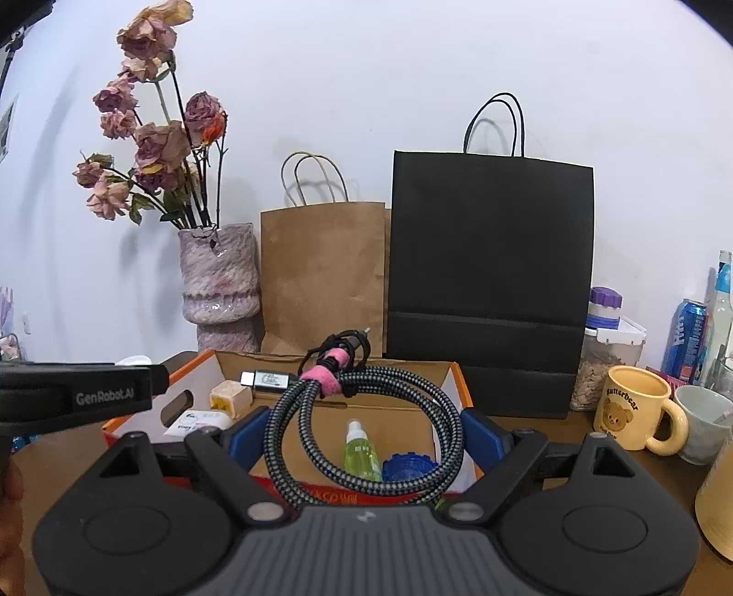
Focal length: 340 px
Taking depth into account, the spot at pixel (613, 122) and the spot at pixel (608, 174) are 9.7 cm apart.
From the lens, the spot at pixel (231, 169) is about 52.8 cm away.
Relative to the camera, the spot at pixel (538, 155) sits at a depth of 41.6 cm.
The estimated distance from the spot at pixel (231, 169) to the spot at pixel (537, 191) is 50.0 cm.
